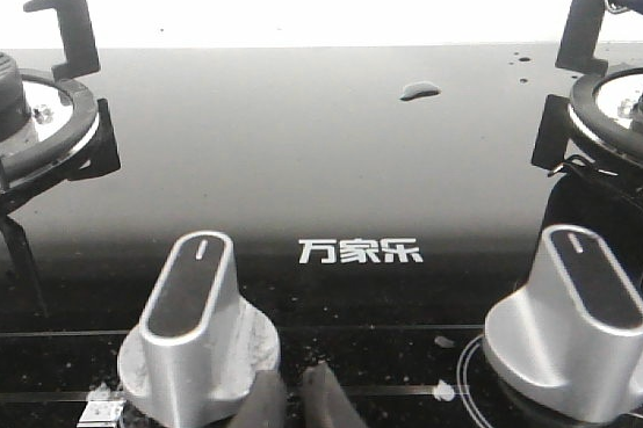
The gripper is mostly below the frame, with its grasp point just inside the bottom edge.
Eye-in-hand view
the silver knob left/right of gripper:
left
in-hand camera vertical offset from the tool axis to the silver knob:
up 0.4 inches
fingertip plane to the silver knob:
0.6 inches
